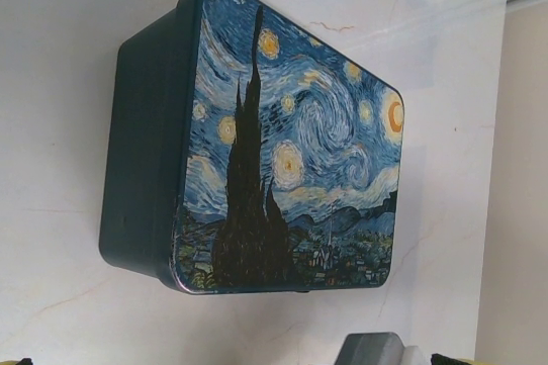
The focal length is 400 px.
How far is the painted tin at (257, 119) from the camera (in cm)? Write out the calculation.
True size ≈ 12.6 cm
Edges: (241, 291), (269, 8)
Size in the image = sqrt((269 - 241)^2 + (291 - 8)^2) = 284 px
Distance = focal length * true size / size in the image = 400 * 12.6 / 284 = 17.7 cm
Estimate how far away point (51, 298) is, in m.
0.19
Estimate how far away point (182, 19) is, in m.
0.16
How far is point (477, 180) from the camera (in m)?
0.58
